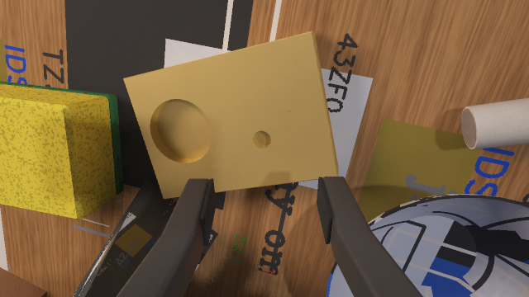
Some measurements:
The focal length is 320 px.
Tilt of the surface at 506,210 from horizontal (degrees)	55
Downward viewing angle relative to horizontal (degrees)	69
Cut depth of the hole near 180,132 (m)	0.007
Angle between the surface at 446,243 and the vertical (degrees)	90
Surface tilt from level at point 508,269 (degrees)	48
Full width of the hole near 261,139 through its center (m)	0.009
